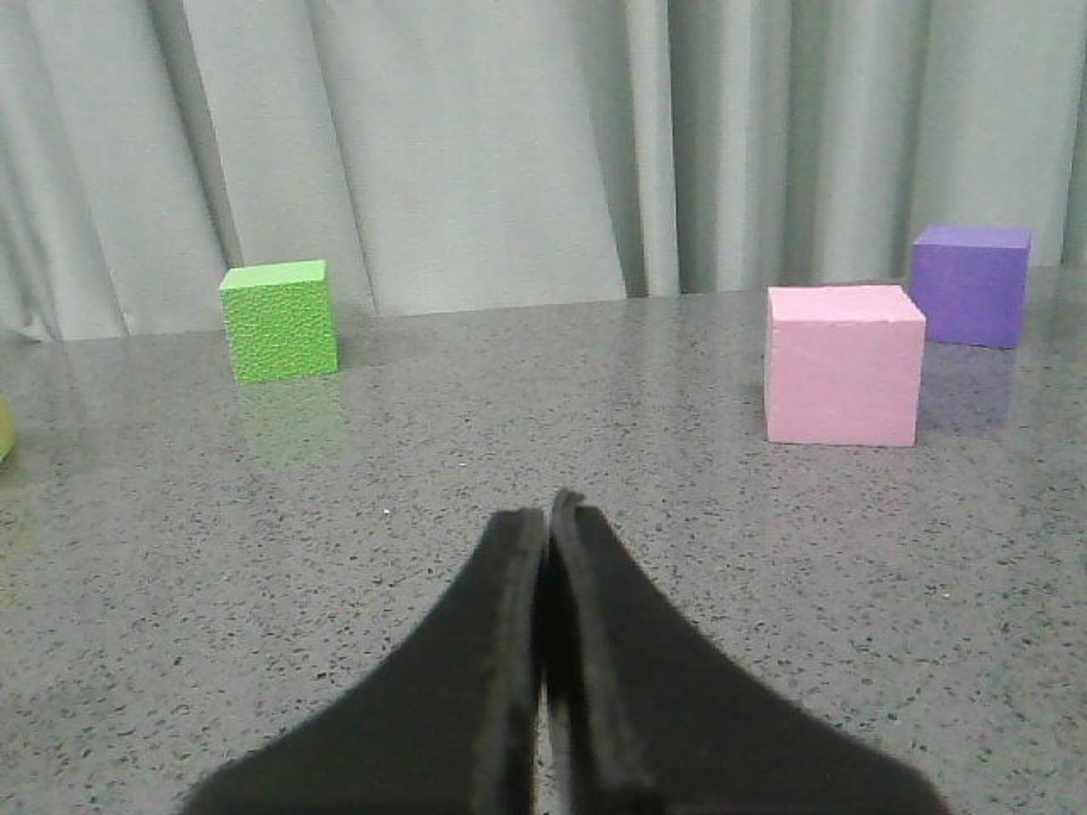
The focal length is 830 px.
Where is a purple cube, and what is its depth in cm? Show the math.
Location: (968, 284)
Endpoints: (966, 343), (972, 228)
Size in the image = √((972 − 966)² + (343 − 228)²) = 115 px
Real size ≈ 7.1 cm
Depth = focal length × real size / size in the image = 830 × 7.1 / 115 = 51.2 cm
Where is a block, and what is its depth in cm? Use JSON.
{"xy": [843, 343], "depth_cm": 36.5}
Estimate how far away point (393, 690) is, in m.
0.071
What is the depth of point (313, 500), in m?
0.359
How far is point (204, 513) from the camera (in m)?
0.353
